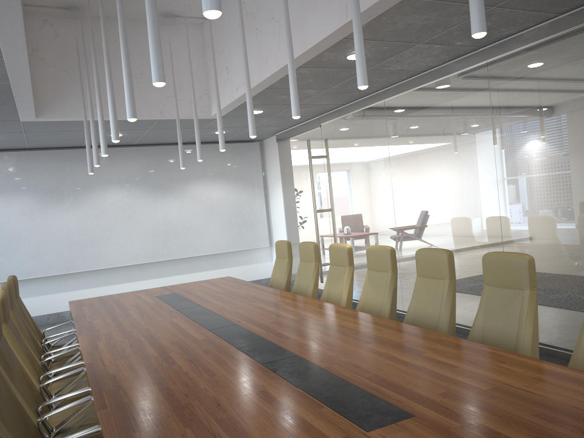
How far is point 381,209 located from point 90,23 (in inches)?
190

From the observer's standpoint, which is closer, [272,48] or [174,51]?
[272,48]

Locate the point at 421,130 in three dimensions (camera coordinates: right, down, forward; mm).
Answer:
(1794, -1226, 6994)

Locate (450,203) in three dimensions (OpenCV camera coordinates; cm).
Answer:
(208, -20, 664)

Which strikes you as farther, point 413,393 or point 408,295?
point 408,295

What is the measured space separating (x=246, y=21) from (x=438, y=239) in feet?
12.7

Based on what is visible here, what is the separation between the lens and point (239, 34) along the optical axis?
689cm

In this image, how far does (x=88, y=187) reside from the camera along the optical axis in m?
10.3

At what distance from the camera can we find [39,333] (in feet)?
20.0

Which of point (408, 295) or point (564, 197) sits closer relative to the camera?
point (564, 197)

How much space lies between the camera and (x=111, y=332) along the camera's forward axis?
4664 millimetres

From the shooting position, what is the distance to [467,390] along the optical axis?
254 cm

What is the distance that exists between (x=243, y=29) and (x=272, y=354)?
3281 mm

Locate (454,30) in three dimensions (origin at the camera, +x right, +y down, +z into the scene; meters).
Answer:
(1.64, -1.91, 5.11)

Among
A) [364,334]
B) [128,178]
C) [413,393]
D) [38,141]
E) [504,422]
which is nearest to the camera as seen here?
[504,422]

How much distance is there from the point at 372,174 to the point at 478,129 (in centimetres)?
230

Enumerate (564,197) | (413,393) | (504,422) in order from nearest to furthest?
(504,422) < (413,393) < (564,197)

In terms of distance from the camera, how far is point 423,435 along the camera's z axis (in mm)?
2117

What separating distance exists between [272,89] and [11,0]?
386cm

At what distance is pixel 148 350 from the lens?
3.91 meters

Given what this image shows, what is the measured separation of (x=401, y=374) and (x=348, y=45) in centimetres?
361

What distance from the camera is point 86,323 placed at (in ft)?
17.1

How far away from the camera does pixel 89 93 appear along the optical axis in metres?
6.32
